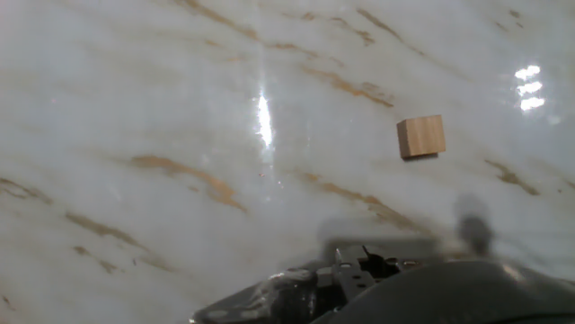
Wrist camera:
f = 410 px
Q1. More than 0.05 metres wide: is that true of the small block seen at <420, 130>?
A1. No.

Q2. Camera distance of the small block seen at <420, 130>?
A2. ~33.3 centimetres.

